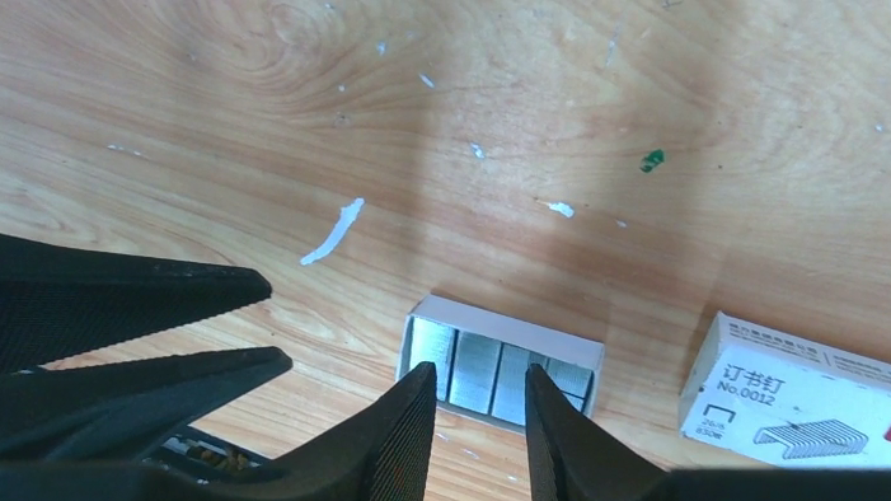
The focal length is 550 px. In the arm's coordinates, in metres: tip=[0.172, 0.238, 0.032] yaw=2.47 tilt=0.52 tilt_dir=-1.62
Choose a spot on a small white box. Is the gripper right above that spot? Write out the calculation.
Small white box: at (792, 401)
Spot straight below the gripper: (485, 364)
Offset right in the image ≈ 0.078 m
Offset up in the image ≈ 0.007 m, ignoring height (the point only appears below the landing spot because of the viewpoint)
Image right, in the arm's axes = (cos(yaw), sin(yaw)) = (cos(2.47), sin(2.47)) = (-0.783, 0.622)
Image up, in the arm's axes = (-sin(yaw), cos(yaw)) = (-0.622, -0.783)
Move = offset right × image right + offset up × image up = 0.078 × (-0.783, 0.622) + 0.007 × (-0.622, -0.783) = (-0.065, 0.043) m
Goal = tip + move = (0.172, 0.238) + (-0.065, 0.043) = (0.107, 0.281) m
Length of the move = √((-0.065)² + 0.043²) = 0.078 m
Lined up (within 0.02 m)? 0.078 ≥ 0.02, so no
